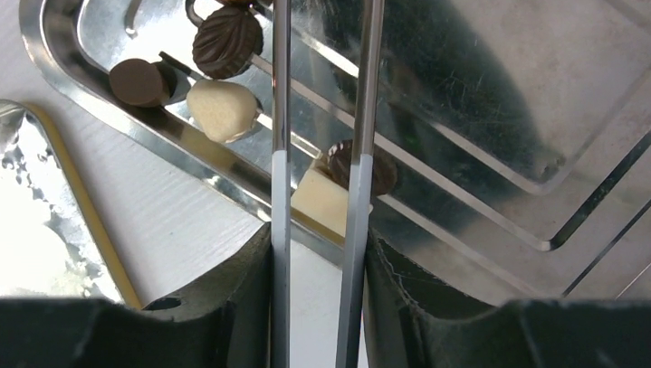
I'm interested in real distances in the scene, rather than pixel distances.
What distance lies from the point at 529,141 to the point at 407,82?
6.5 cm

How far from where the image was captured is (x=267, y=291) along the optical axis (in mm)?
104

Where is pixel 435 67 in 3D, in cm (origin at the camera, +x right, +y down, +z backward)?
(5.2, -5.4, -18.3)

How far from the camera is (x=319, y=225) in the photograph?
19.9 cm

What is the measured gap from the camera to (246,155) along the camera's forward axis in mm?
202

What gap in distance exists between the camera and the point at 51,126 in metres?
0.204

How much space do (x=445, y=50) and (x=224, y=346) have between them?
0.164m

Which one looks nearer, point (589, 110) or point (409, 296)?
point (409, 296)

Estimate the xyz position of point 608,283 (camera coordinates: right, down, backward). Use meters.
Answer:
(0.147, 0.052, -0.202)

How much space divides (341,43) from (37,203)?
0.187 meters

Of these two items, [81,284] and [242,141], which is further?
[81,284]

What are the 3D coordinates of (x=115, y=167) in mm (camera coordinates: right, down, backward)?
(-113, -9, -209)

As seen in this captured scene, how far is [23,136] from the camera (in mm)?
206

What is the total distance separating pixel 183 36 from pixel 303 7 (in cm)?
6.0

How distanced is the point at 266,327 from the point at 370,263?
33 mm

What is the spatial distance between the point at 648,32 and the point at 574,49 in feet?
0.103

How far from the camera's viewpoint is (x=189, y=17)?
186 millimetres

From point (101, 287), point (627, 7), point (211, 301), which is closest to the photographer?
point (211, 301)

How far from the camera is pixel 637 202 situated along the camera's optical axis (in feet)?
0.627

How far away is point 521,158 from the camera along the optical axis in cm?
19.0

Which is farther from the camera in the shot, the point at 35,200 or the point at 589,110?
the point at 35,200

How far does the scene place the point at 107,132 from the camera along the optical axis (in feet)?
0.671

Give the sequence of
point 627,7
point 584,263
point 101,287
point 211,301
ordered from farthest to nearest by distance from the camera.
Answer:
1. point 101,287
2. point 584,263
3. point 627,7
4. point 211,301
